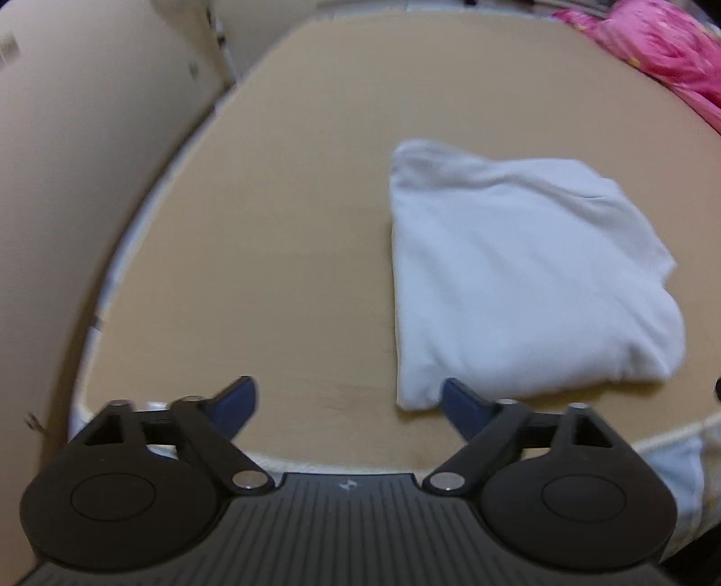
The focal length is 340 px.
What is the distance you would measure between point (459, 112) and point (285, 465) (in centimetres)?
59.7

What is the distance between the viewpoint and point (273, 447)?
0.915ft

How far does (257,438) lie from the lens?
285mm

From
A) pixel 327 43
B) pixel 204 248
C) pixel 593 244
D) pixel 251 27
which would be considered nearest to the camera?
pixel 593 244

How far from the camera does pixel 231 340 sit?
1.133 feet

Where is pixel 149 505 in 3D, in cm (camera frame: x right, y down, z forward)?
(-3.8, 3.8, 4.6)

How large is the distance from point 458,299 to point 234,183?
1.322 ft

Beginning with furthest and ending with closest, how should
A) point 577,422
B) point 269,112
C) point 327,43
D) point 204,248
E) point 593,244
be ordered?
point 327,43
point 269,112
point 204,248
point 593,244
point 577,422

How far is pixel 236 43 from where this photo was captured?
4.801ft

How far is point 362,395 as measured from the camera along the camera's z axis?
0.29m

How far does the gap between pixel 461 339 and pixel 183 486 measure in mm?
254

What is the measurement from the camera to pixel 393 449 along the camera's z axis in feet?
0.86

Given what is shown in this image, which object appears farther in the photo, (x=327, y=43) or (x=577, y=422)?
(x=327, y=43)

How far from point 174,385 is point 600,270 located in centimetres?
48.5

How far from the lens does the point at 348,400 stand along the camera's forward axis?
0.29m

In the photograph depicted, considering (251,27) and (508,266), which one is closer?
(508,266)

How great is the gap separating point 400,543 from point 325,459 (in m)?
0.25

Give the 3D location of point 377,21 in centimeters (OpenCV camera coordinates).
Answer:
(10.5, -114.6, 100.9)

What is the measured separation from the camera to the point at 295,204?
43.9 centimetres

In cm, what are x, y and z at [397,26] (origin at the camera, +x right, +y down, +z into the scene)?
(17.1, -102.2, 92.2)

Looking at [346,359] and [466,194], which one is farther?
[466,194]

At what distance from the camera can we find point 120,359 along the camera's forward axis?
36.0cm

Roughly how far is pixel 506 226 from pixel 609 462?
1.059 feet
